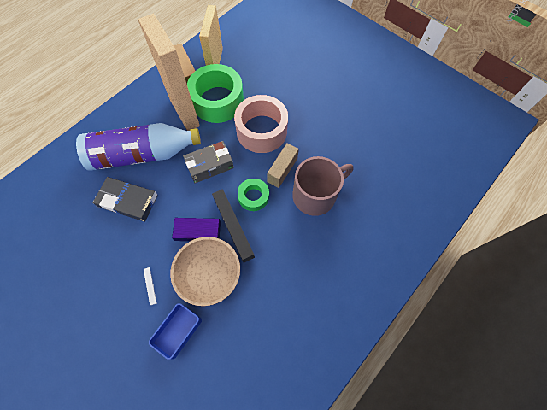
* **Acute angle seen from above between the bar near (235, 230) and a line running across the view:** 64 degrees
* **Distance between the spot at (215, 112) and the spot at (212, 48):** 5.3 inches
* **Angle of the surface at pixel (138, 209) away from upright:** 89 degrees
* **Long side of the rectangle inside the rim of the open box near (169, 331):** 2.7 inches
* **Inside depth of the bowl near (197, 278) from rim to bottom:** 1.0 inches
